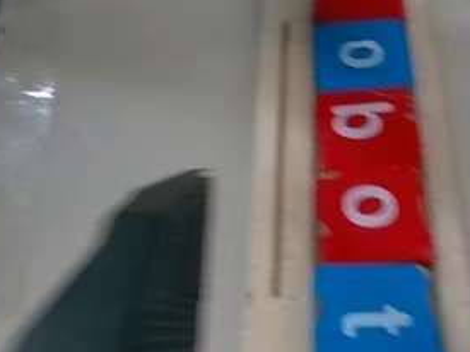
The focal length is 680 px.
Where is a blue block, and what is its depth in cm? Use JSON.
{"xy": [376, 344], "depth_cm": 16.8}
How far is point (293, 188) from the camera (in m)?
0.21
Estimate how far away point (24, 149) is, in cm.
22.9
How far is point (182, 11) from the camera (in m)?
0.26
